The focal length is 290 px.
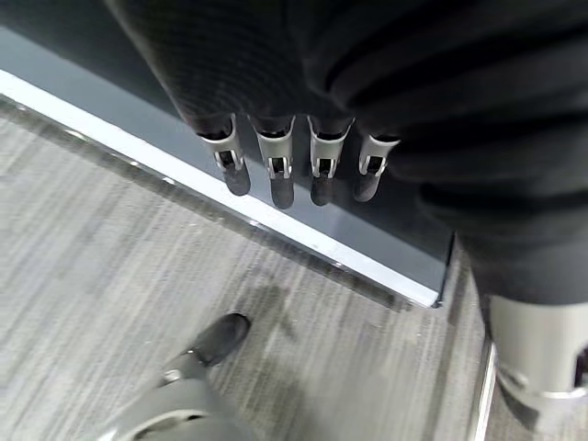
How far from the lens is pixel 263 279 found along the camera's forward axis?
21.61 inches

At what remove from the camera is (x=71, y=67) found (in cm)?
40.4

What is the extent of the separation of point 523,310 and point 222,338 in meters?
0.49

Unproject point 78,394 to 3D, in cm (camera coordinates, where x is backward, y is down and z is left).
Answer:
(-45.3, 24.9, 35.0)

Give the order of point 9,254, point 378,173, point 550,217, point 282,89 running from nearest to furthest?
point 550,217
point 282,89
point 378,173
point 9,254

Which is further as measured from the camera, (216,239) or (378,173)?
(216,239)

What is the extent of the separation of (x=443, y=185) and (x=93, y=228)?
0.59 m

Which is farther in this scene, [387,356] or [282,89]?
[387,356]

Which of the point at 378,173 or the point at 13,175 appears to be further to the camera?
the point at 13,175

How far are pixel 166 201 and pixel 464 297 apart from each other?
64.2 cm

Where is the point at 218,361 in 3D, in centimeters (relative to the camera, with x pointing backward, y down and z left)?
(-48.6, 21.0, 13.8)

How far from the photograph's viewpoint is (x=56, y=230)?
1.621 ft

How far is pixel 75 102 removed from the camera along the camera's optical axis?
15.49 inches

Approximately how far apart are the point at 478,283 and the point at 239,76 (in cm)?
7.9

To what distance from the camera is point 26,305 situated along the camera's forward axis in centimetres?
46.3

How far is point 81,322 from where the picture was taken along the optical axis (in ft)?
1.56

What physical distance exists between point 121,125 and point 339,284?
44.7cm

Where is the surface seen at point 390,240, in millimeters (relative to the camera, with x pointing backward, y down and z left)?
(-452, 5, -142)

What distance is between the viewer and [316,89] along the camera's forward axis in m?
0.07

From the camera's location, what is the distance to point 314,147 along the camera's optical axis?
5.66 inches

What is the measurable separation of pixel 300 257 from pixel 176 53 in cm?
51.5

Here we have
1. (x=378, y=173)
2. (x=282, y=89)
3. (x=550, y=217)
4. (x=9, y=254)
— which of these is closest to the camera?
(x=550, y=217)

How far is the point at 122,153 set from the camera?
40.4 cm
